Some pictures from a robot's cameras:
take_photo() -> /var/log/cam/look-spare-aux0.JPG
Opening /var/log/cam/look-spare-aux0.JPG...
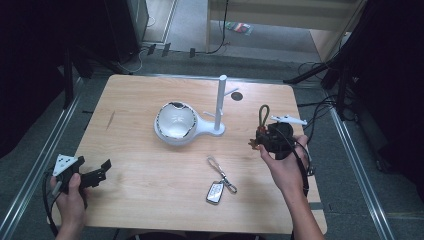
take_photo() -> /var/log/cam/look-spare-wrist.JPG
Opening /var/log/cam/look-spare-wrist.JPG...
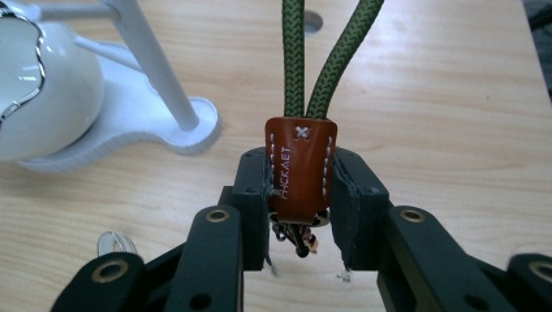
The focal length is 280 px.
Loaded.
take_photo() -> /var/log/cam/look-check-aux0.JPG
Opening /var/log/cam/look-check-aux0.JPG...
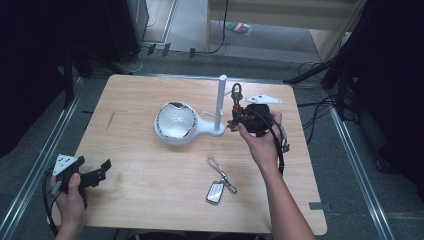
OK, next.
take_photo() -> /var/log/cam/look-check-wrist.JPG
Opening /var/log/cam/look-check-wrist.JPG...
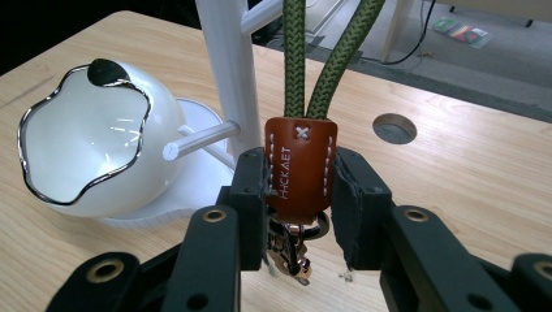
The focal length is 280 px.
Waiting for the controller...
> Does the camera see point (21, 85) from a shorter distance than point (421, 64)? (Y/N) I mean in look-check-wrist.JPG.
Y
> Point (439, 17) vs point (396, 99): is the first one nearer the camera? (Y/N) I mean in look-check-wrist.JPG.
N
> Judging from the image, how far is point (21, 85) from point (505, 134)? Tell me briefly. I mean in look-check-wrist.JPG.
They're about 64.1 cm apart.
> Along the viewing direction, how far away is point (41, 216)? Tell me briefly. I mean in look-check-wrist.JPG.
The camera is 27.8 cm from point (41, 216).
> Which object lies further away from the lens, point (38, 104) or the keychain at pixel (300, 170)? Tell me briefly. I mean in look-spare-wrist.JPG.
Point (38, 104) is the more distant one.
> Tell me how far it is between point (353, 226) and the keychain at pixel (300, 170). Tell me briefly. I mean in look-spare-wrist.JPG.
I'd say 2.2 cm.
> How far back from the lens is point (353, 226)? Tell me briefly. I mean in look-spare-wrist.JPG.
7.7 cm.
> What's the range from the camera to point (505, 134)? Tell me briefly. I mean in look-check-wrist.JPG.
Estimated at 31.5 cm.
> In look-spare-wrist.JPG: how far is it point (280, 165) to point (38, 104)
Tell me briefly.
Straight line: 21.7 cm.
